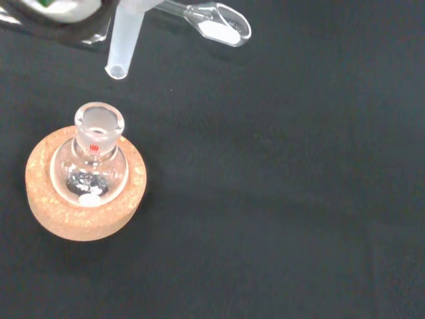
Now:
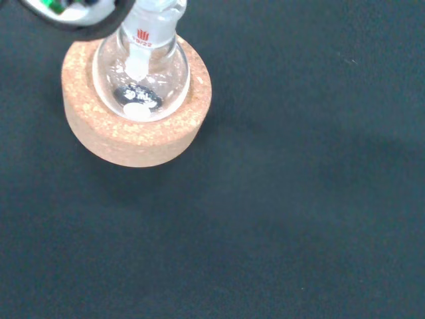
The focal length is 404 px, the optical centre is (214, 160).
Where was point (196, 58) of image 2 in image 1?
[135, 152]
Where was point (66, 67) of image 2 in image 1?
[29, 168]
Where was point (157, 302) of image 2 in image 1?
out of view
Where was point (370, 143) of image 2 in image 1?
[278, 208]
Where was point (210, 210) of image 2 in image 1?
[146, 272]
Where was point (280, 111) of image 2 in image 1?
[206, 185]
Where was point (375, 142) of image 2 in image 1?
[282, 207]
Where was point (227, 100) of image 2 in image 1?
[162, 179]
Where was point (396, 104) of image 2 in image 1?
[301, 174]
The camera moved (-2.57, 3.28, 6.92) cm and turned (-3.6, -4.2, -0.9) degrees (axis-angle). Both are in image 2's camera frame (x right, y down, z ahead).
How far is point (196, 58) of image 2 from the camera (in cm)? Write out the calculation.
Same point in image 1: (135, 152)
Lens distortion: small
With the camera's turn undone = (135, 152) rotated by (3.6, 4.2, 0.9) degrees = (165, 126)
Parallax in y = 126 - 58 = 68 px
Pixels from centre = 126 - 160 = -34 px
Depth = (focal length * move down - pixels from centre * move ahead) / parallax = (404 * 3.28 - (-34) * 6.92) / 68 = (1325.12 - (-235.28)) / 68 = 1560.4 / 68 = 22.9 cm
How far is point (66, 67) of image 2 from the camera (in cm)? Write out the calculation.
Same point in image 1: (29, 168)
Lens distortion: small
With the camera's turn undone = (29, 168) rotated by (3.6, 4.2, 0.9) degrees = (64, 140)
Parallax in y = 140 - 67 = 73 px
Pixels from centre = 140 - 160 = -20 px
Depth = (focal length * move down - pixels from centre * move ahead) / parallax = (404 * 3.28 - (-20) * 6.92) / 73 = (1325.12 - (-138.4)) / 73 = 1463.52 / 73 = 20.0 cm
